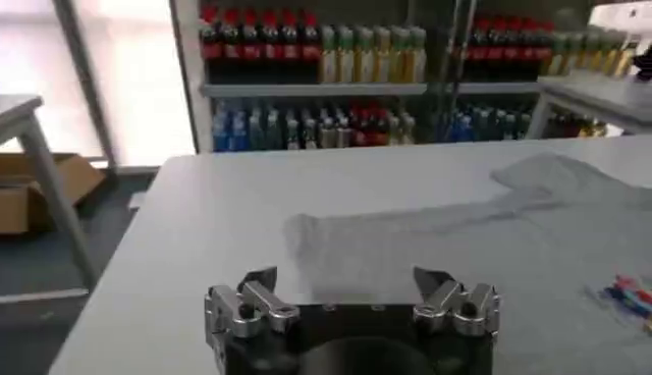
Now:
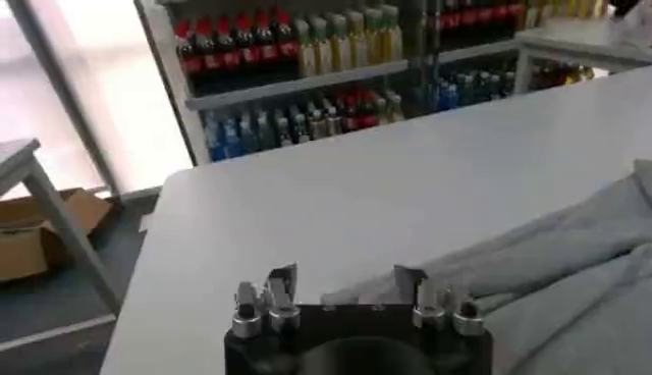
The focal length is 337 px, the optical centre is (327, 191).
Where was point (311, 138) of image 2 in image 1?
[318, 145]
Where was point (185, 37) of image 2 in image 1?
[211, 22]
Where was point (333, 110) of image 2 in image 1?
[345, 121]
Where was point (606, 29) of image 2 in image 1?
[627, 89]
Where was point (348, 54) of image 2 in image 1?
[370, 68]
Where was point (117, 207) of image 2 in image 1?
[110, 179]
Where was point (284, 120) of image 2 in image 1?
[294, 122]
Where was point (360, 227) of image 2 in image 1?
[358, 248]
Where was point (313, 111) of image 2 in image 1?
[324, 118]
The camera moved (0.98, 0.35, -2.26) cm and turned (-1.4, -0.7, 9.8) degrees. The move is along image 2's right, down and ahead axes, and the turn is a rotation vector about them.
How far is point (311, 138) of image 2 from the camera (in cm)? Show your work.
Same point in image 1: (318, 145)
Lens distortion: small
With the camera's turn undone = (318, 145) rotated by (1.4, 0.7, -9.8) degrees = (314, 139)
Shift in x = 314 - 311 = 3 px, too small to triangulate
Estimated depth ≈ 144.7 cm
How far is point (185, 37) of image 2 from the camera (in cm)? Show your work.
Same point in image 1: (211, 22)
Lens distortion: small
With the camera's turn undone = (211, 22) rotated by (1.4, 0.7, -9.8) degrees = (186, 35)
Shift in y = 35 - 37 = -2 px, too small to triangulate
Estimated depth ≈ 119.6 cm
